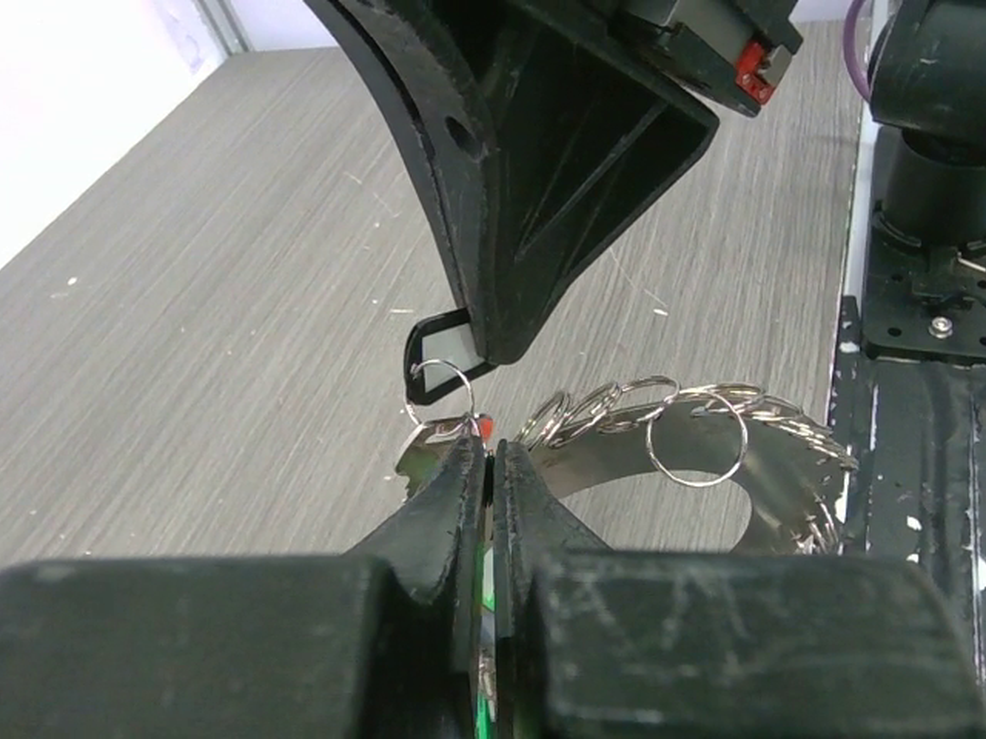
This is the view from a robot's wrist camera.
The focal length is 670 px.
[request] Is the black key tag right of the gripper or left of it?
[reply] Left.
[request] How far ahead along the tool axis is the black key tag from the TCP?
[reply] 3.0 cm.
